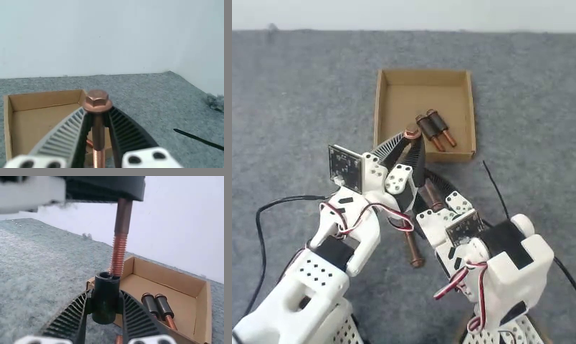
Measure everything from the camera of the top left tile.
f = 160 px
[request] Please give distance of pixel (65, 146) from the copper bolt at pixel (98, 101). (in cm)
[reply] Looks like 3.8 cm.
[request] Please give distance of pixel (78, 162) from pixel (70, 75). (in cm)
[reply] Looks like 54.4 cm.
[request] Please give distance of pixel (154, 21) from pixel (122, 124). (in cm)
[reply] Looks like 63.1 cm.
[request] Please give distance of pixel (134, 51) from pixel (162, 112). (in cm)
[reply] Looks like 30.4 cm.
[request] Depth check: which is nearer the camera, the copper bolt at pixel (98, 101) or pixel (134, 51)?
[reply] The copper bolt at pixel (98, 101) is in front.
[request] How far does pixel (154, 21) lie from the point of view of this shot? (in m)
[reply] Around 0.639 m.
